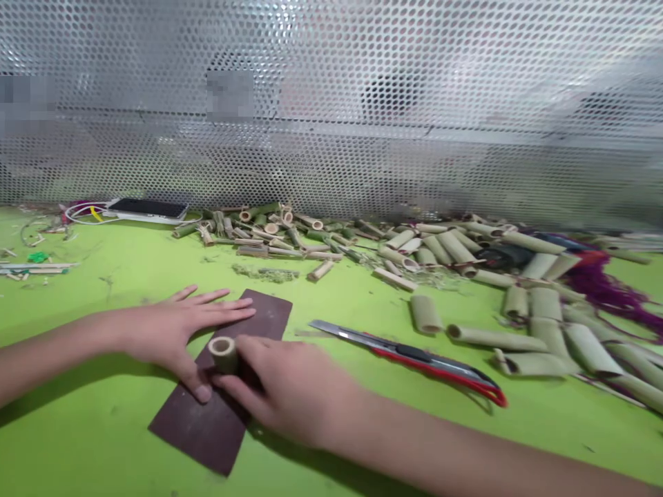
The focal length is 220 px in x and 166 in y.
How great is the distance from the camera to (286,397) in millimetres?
174

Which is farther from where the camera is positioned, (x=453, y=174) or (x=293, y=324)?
(x=453, y=174)

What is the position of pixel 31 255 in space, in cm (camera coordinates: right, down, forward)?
(-47.4, 1.9, 19.8)

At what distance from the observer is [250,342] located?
200 mm

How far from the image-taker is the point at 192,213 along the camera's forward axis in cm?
47.4

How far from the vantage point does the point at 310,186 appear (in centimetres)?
61.6

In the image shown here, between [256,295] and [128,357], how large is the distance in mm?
190

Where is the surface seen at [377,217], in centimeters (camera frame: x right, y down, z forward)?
(11.6, -11.9, 75.2)

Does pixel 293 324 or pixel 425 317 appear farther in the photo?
pixel 425 317

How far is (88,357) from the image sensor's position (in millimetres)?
120

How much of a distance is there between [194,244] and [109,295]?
0.20 metres

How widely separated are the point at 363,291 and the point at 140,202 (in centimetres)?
66.8

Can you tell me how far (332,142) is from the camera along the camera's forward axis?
0.61 metres

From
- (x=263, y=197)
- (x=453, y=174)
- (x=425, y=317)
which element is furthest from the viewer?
(x=453, y=174)

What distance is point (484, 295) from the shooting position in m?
0.51

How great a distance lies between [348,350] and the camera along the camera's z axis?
29.7 cm

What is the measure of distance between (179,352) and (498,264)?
1.772 feet

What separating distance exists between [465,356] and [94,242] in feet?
2.00

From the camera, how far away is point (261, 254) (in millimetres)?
403

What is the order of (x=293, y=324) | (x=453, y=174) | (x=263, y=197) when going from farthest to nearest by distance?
(x=453, y=174) → (x=263, y=197) → (x=293, y=324)

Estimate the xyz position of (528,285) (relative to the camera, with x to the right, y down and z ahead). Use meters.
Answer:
(0.288, 0.079, 0.535)

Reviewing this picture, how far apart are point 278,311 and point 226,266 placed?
0.13m
